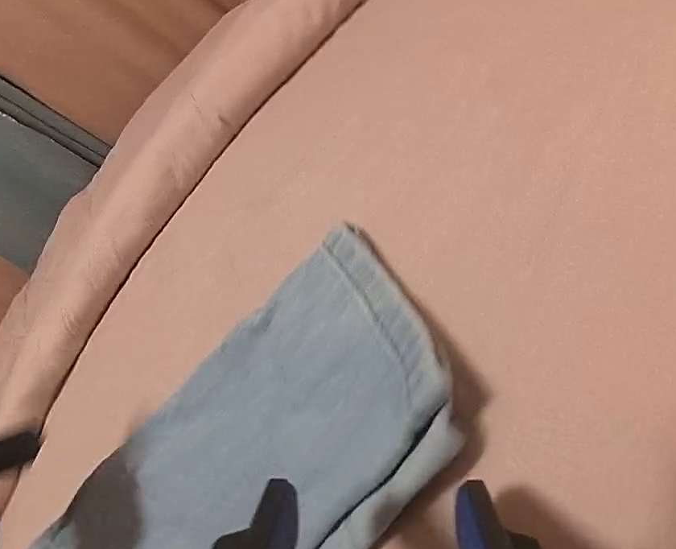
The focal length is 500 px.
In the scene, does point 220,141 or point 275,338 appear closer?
point 275,338

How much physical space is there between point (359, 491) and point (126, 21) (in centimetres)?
141.0

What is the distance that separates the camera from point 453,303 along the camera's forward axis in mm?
214

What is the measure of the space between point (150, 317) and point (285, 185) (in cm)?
20.7

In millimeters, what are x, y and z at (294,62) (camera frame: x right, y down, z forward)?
(-63, -297, 646)

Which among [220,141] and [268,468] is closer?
[268,468]

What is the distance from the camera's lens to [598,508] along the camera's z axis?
0.122 metres

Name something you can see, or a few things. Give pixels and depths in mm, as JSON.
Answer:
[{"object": "bed", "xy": [658, 205], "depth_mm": 168}, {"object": "pants", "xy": [280, 406], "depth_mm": 243}]

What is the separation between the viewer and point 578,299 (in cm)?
17.1

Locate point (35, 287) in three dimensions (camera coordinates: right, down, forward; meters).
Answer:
(-0.789, -0.002, 1.129)

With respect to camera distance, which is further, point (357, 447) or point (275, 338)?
point (275, 338)

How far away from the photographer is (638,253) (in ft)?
0.534

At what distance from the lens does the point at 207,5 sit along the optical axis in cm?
121.8

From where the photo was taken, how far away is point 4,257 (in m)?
1.323

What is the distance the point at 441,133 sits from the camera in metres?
0.302

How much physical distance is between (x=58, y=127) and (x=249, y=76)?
2.952 feet

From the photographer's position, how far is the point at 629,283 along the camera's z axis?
0.521ft

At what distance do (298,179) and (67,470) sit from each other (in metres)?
0.414
